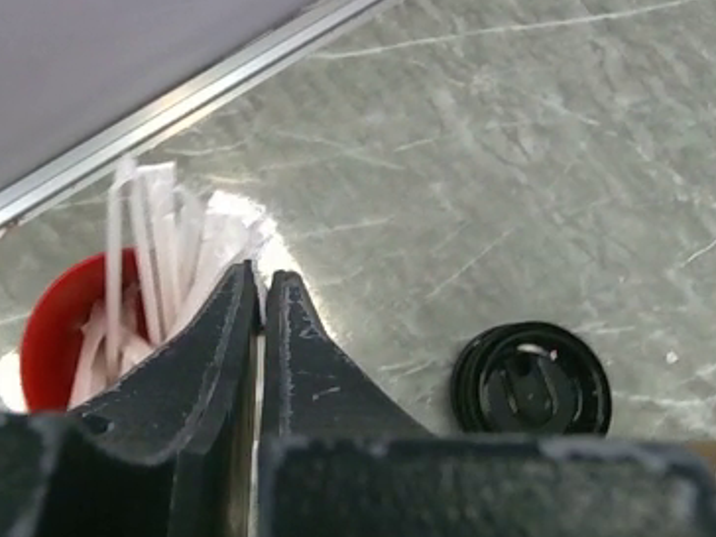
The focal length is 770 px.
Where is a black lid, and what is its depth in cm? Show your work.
Position in the image: (528, 376)
Edge pixels: (453, 378), (606, 378)
Span in the image = 606 - 453 = 153 px
Actual span ≈ 9.4 cm
Distance = focal length · actual span / span in the image = 770 · 9.4 / 153 = 47.3 cm
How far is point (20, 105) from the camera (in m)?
0.459
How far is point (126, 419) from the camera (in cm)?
7.6
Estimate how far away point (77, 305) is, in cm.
38.6
